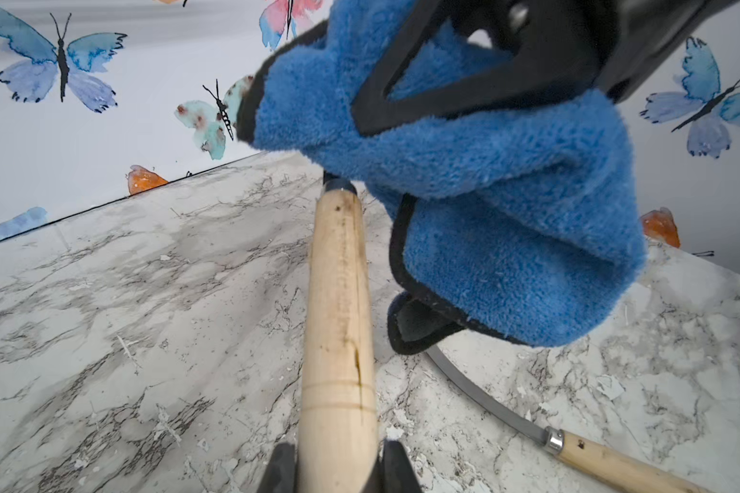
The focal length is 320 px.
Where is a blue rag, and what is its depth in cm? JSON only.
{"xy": [505, 189], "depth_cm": 10.3}
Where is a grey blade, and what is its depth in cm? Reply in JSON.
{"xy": [512, 419], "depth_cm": 25.7}
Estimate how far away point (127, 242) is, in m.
0.385
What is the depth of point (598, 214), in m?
0.099
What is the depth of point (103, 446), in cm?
23.2
